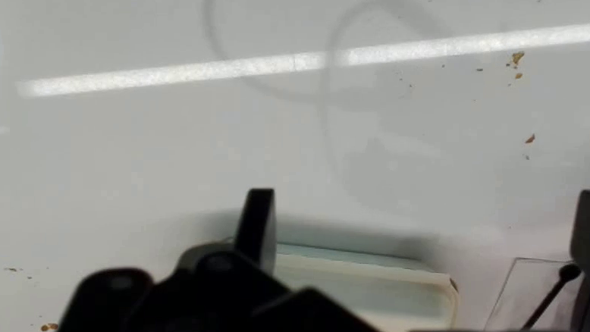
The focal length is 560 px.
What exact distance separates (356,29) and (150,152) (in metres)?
0.196

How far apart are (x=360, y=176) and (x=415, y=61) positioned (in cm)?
11.2

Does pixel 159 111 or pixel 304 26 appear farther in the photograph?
pixel 159 111

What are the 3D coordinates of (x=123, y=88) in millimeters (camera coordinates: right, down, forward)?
(-131, -60, 433)

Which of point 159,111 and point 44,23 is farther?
point 159,111

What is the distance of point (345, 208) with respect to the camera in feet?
1.629

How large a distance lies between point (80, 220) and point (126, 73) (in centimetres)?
15.4

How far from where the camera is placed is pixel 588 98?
0.437 m

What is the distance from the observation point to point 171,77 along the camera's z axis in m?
0.429

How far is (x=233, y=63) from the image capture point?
1.386ft

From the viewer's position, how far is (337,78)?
0.429 meters

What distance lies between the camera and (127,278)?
11.0 centimetres

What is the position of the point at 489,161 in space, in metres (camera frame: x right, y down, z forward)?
(0.166, -0.004, 0.469)

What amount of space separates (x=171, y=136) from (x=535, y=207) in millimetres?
326

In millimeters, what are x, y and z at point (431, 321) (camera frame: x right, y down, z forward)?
(113, 128, 458)

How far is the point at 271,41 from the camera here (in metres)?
0.413

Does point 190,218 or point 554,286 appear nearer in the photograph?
point 190,218

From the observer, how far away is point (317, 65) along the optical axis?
16.66 inches

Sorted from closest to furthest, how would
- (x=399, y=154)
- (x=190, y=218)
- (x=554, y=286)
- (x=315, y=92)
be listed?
1. (x=315, y=92)
2. (x=399, y=154)
3. (x=190, y=218)
4. (x=554, y=286)

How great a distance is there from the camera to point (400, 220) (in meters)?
0.503

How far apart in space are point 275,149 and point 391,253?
0.157 metres

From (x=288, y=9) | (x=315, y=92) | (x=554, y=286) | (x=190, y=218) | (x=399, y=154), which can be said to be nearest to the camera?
(x=288, y=9)
